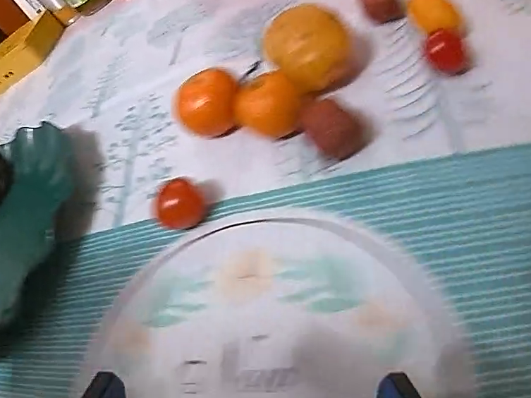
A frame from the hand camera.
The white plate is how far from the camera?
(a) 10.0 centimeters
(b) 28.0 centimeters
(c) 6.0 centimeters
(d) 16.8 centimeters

(d) 16.8 centimeters

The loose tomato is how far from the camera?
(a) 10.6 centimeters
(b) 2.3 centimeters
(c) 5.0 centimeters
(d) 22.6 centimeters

(d) 22.6 centimeters

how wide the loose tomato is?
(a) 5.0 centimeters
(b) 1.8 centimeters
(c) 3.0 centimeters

(c) 3.0 centimeters

